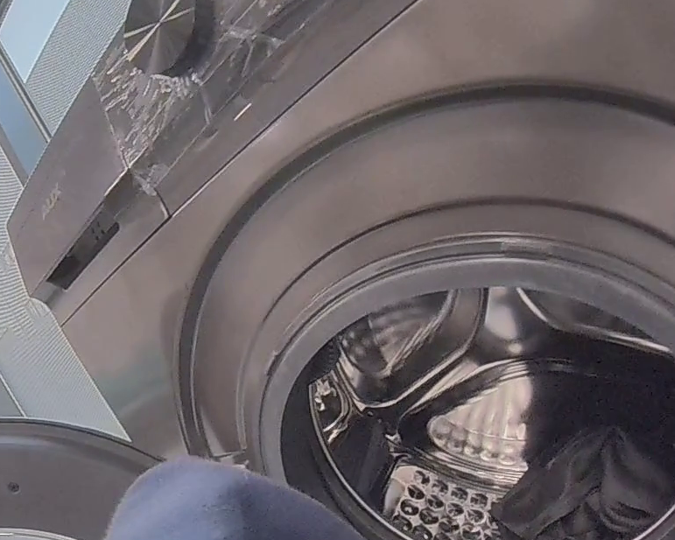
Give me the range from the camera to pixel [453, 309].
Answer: 523mm
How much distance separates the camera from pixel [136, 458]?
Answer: 312mm
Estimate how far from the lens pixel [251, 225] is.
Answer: 262mm
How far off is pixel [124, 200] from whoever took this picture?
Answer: 282mm
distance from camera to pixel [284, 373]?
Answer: 283mm
